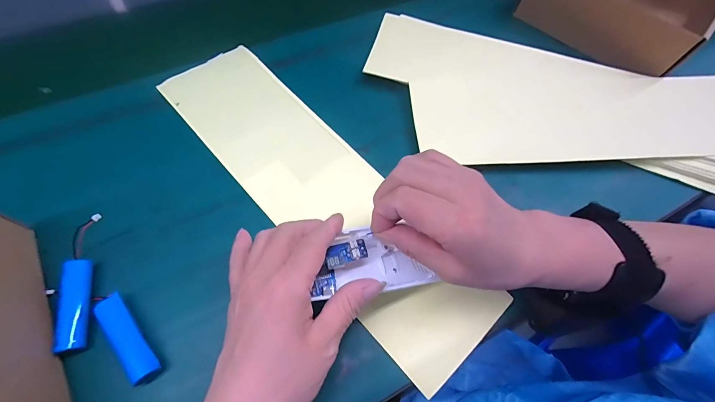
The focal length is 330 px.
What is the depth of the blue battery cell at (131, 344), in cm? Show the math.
Edges: (105, 298), (149, 378)
Physical size ≈ 6.8 cm
Size in the image = √((149 − 105)² + (378 − 298)²) = 91 px
Depth = focal length × physical size / size in the image = 330 × 6.8 / 91 = 24.7 cm
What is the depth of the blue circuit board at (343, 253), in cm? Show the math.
Edges: (324, 261), (367, 249)
Physical size ≈ 3.3 cm
Size in the image = √((367 − 324)² + (261 − 249)²) = 45 px
Depth = focal length × physical size / size in the image = 330 × 3.3 / 45 = 24.2 cm
